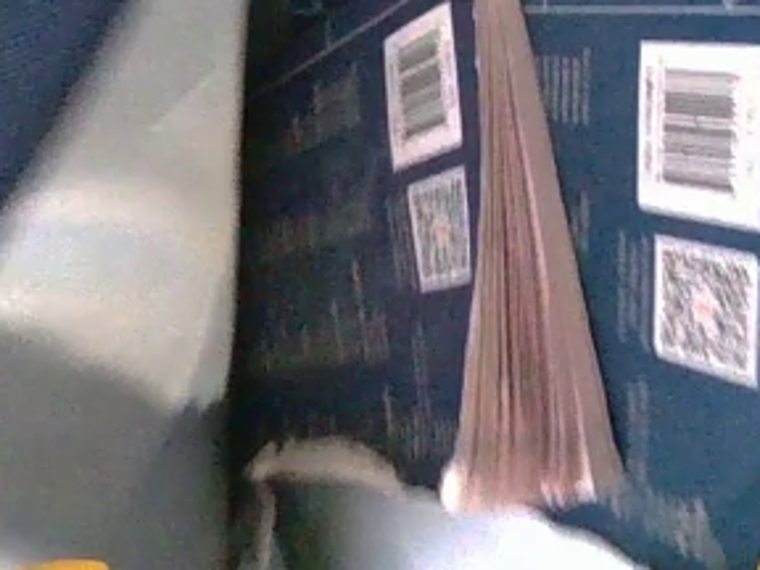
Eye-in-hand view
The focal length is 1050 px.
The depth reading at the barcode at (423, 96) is 0.240 m.
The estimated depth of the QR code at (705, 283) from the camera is 0.201 m.
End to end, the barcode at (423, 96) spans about 0.032 m.
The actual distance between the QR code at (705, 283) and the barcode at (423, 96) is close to 0.078 m.
